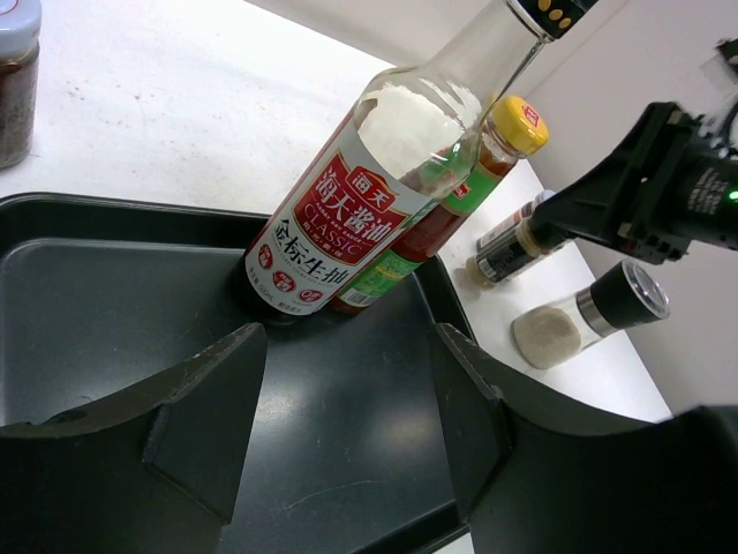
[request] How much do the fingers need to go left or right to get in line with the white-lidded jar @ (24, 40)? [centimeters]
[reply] My estimate is 14.9cm to the left.
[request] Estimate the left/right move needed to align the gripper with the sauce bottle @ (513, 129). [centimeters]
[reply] 8.4cm to the right.
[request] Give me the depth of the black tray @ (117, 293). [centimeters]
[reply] Roughly 25.8cm from the viewpoint.
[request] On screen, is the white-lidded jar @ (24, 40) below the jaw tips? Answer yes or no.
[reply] No.
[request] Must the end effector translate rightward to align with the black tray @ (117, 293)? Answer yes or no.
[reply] no
